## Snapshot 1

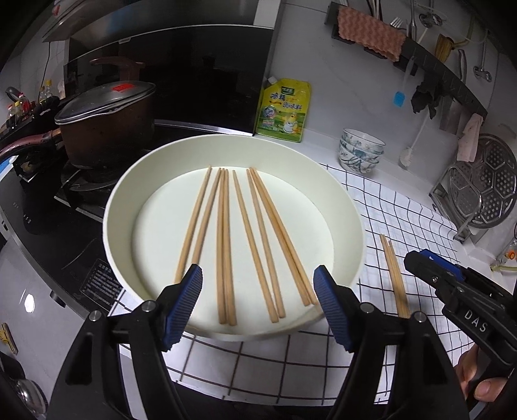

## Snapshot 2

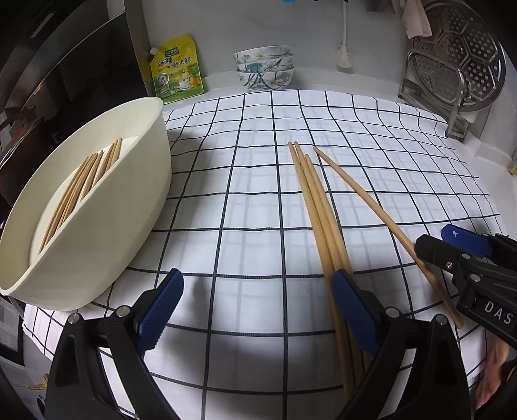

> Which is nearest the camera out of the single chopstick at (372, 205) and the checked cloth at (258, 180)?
The single chopstick
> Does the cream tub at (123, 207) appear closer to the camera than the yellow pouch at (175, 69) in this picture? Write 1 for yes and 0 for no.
1
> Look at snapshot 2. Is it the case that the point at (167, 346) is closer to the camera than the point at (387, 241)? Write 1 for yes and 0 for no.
1
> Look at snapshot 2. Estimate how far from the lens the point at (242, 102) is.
11.8 in
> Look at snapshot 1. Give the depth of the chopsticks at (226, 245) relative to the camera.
8.7 in
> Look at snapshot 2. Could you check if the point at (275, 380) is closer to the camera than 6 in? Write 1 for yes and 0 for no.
1
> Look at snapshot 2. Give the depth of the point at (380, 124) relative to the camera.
10.2 in
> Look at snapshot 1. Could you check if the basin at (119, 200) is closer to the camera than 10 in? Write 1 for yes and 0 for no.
1
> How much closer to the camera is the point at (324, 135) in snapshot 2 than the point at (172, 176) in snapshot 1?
2.0 in
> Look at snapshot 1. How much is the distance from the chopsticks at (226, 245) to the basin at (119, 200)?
5.3 in
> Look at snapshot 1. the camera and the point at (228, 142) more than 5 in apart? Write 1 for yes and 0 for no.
1
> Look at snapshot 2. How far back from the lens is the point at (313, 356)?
3.7 in
